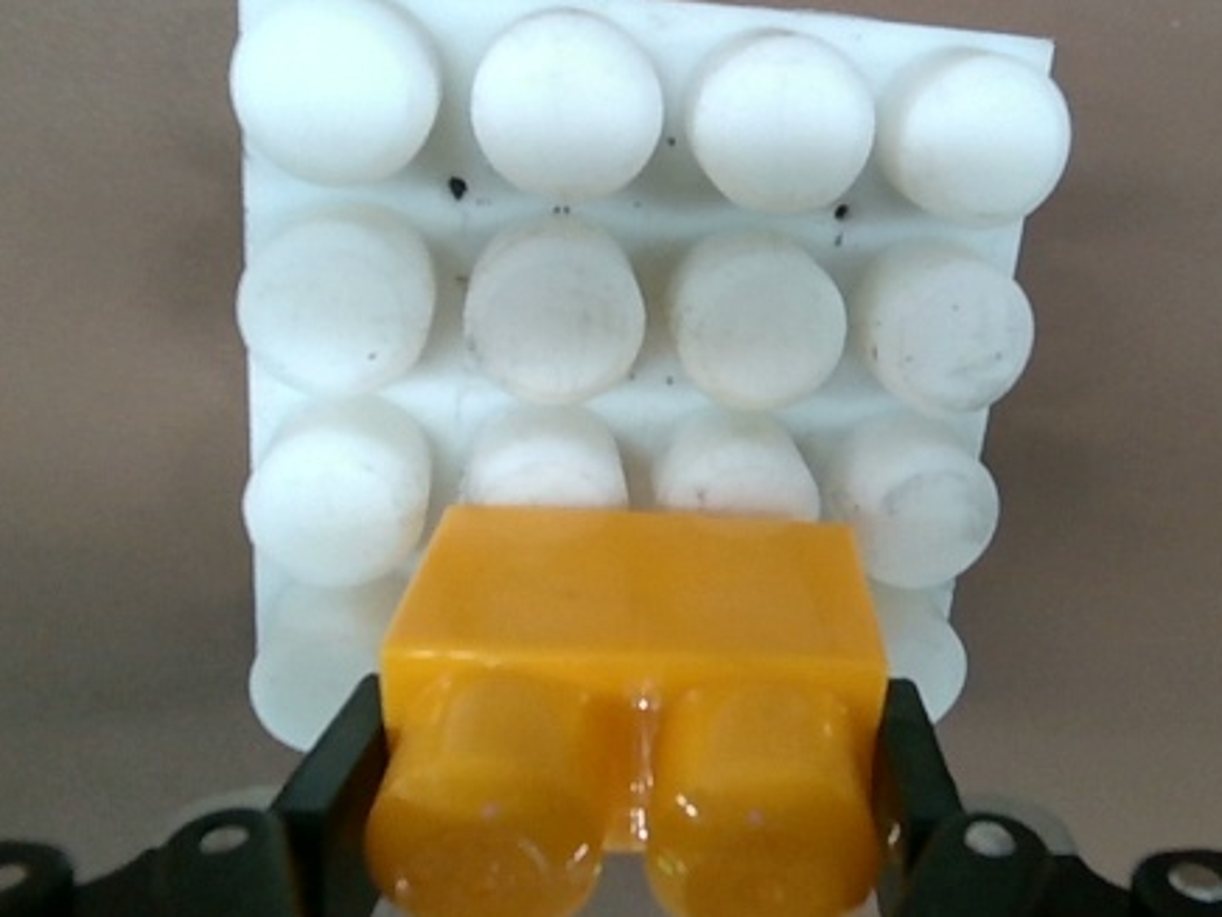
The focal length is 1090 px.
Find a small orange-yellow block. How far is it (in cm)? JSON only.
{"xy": [634, 710], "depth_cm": 13.1}
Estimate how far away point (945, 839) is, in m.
0.11
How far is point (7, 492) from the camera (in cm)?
18.1
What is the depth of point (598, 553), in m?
0.15
